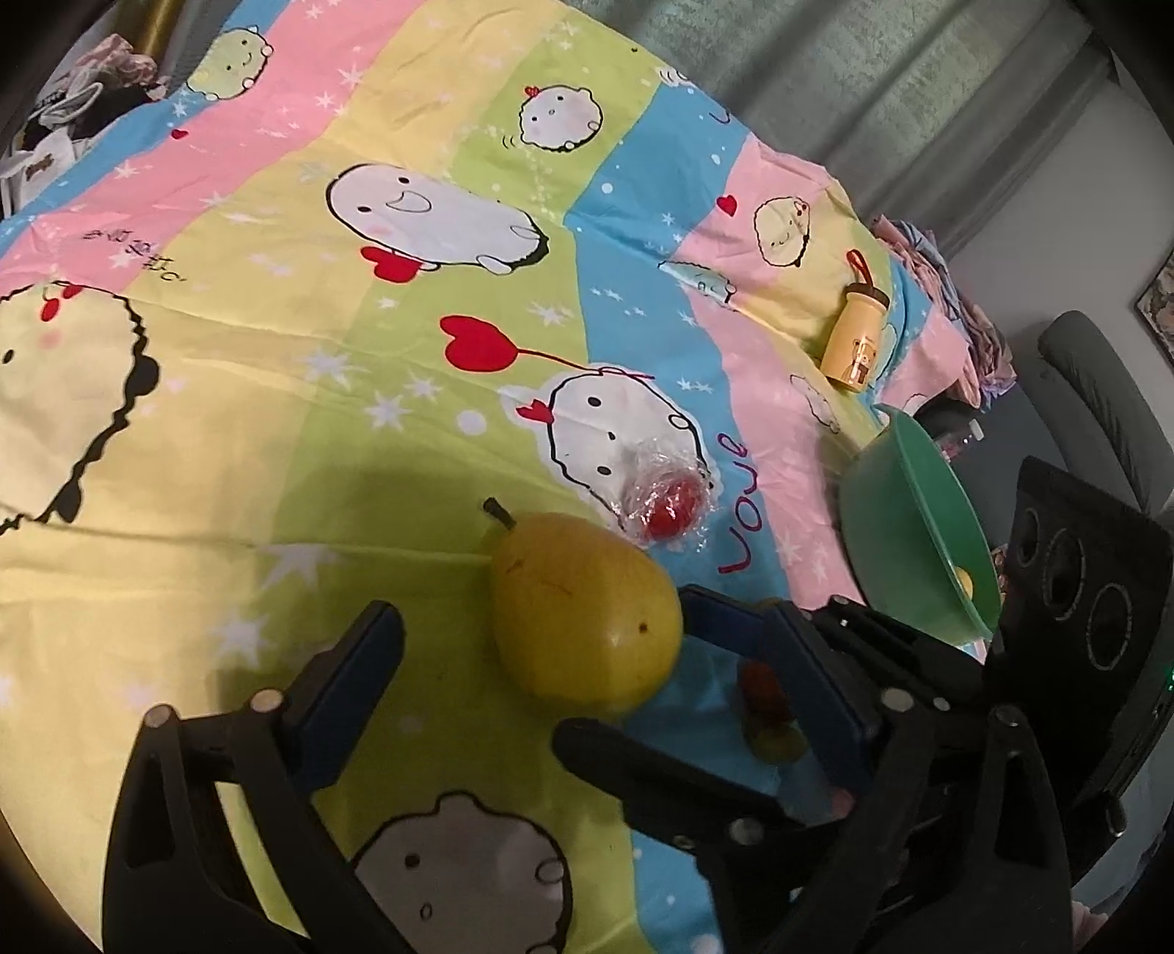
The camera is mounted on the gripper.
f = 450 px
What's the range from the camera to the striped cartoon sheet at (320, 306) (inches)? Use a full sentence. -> The distance from the camera to the striped cartoon sheet at (320, 306) is 6.5 inches.
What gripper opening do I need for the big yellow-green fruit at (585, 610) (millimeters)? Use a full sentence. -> The real width of the big yellow-green fruit at (585, 610) is roughly 54 millimeters.
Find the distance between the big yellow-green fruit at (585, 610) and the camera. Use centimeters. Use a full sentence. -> Along the camera's viewing axis, the big yellow-green fruit at (585, 610) is 10.7 centimeters out.
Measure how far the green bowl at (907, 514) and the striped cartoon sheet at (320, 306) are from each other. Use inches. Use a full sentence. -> Between the green bowl at (907, 514) and the striped cartoon sheet at (320, 306), the distance is 13.6 inches.
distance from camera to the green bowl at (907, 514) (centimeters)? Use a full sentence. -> The distance from the camera to the green bowl at (907, 514) is 23.3 centimeters.
